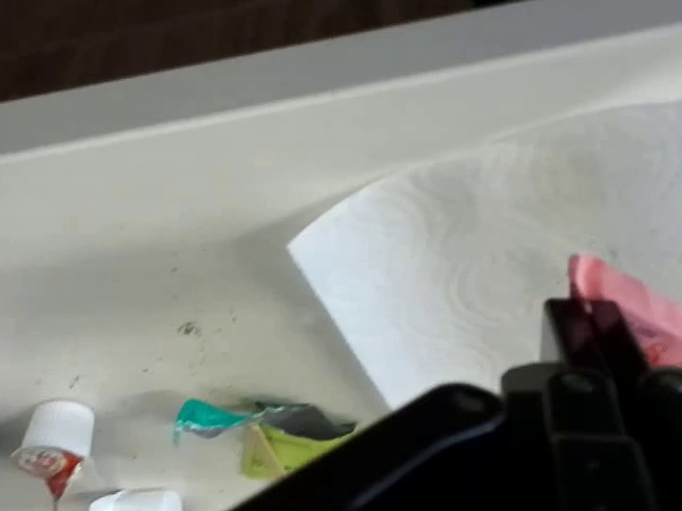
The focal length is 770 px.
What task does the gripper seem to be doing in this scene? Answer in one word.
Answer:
Cleaning
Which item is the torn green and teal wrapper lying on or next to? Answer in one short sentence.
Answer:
The wrapper is lying on the pale surface next to the white sheet.
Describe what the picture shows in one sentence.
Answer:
A black gripper is over a pale surface scattered with a white paper sheet, a pink item, a torn green wrapper, small white containers and dark crumbs.
What distance is the white sheet @ <485, 223> from the camera at? Give it in millimetres.
Answer:
317
